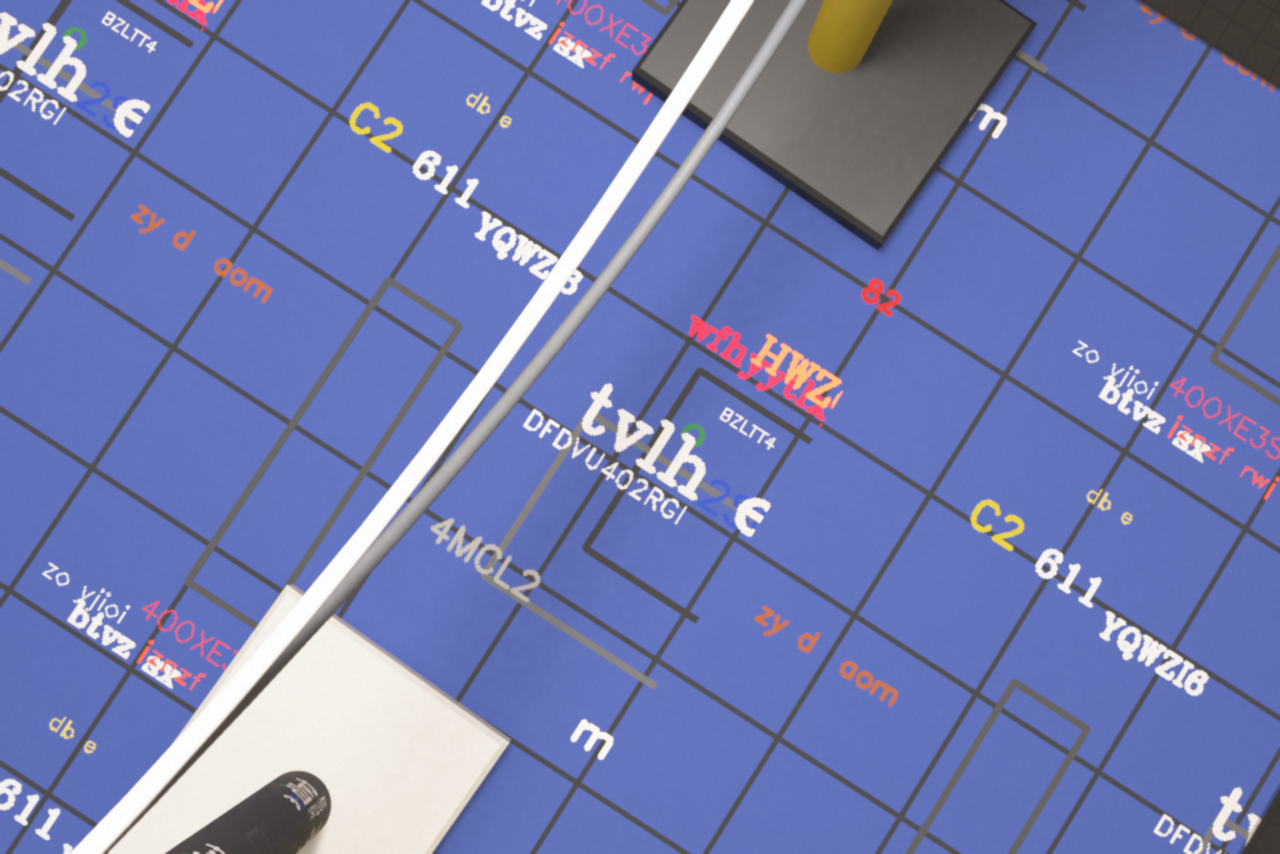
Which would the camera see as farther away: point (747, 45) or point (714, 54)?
point (747, 45)
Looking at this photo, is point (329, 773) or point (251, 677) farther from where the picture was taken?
point (329, 773)
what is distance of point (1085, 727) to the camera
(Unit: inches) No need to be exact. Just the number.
23
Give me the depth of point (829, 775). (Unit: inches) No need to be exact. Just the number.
22
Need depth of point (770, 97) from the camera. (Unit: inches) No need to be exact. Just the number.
23
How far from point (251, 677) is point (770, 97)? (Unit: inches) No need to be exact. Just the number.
14
